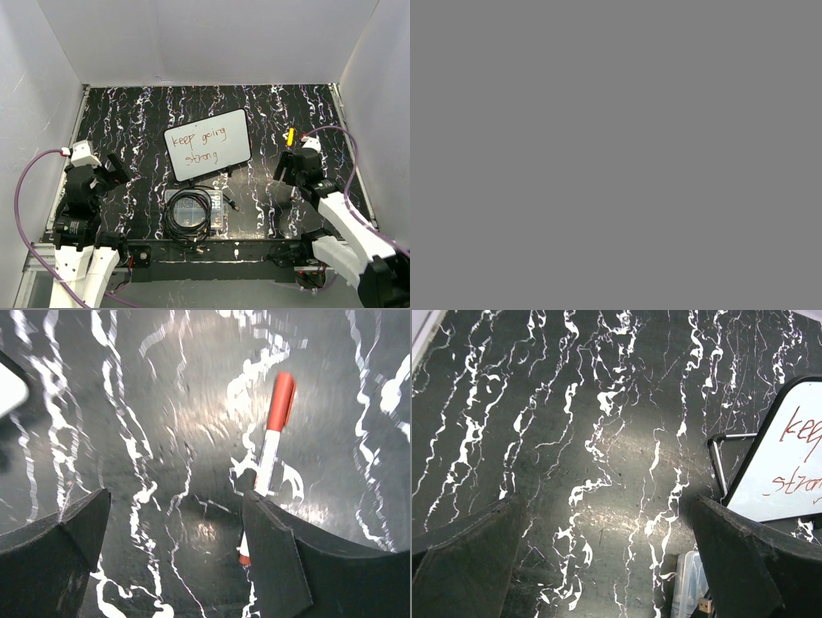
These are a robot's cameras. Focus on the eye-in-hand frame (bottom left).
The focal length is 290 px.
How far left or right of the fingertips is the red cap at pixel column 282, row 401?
Right: 3.0 inches
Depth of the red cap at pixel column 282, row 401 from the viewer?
8.2 inches
